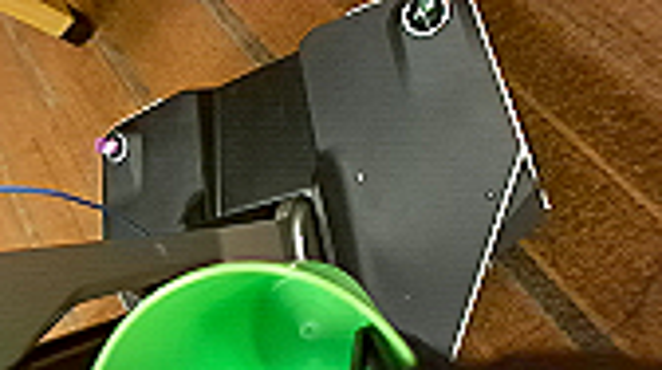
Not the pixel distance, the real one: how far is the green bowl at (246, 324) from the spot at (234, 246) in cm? roughly 13.9 centimeters
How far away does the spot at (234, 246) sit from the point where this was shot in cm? roughly 30.6 centimeters
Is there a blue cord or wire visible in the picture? Yes, a thin blue cord or wire can be seen on the left side.
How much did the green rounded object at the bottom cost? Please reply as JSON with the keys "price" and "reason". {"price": null, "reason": "The photo shows no price for the green object, so I can't tell what it cost."}
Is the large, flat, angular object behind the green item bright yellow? No, that large angular object is dark grey or black.
